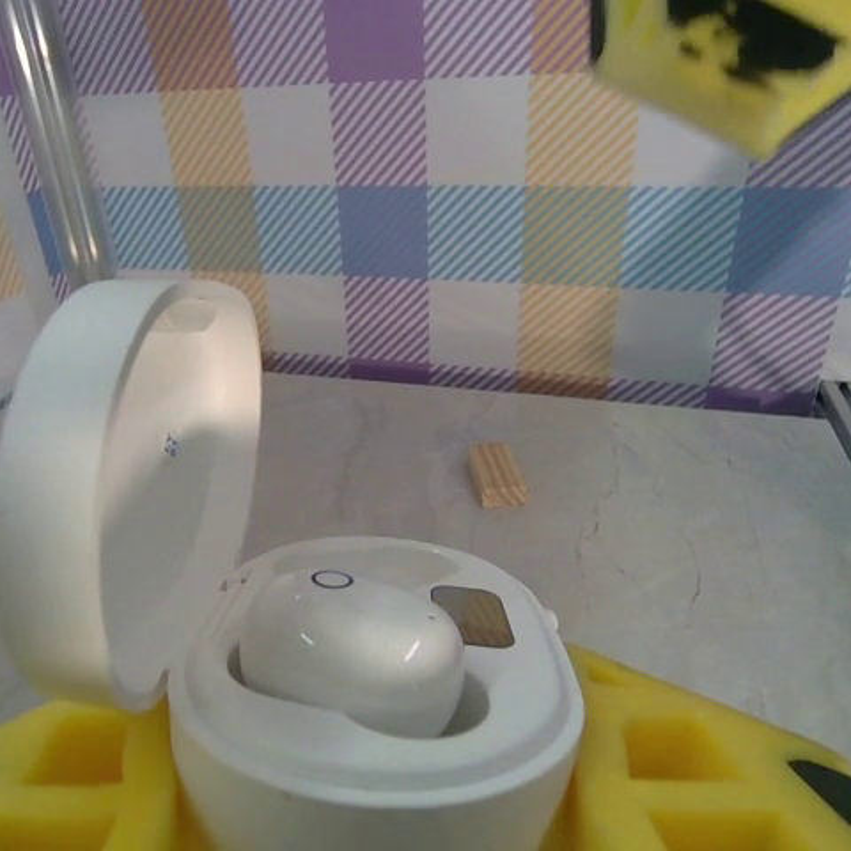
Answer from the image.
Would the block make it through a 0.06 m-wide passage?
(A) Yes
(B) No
A

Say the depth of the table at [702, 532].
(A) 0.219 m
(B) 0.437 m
B

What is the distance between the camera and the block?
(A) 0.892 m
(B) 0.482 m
B

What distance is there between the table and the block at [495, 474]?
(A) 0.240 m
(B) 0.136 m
B

